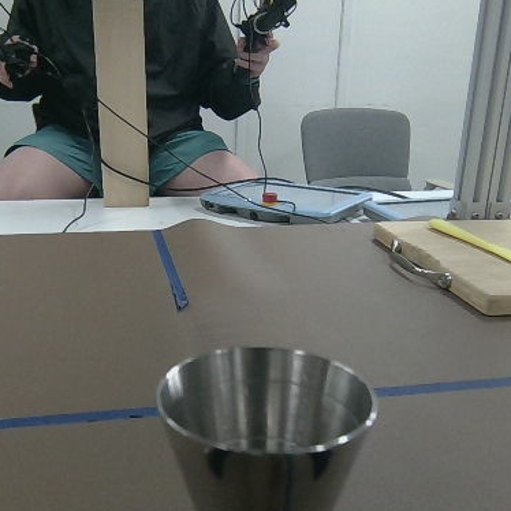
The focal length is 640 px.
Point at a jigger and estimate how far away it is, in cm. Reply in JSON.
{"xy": [268, 424], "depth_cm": 15.7}
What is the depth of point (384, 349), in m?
0.440
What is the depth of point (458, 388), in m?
0.389
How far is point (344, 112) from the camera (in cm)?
229.0
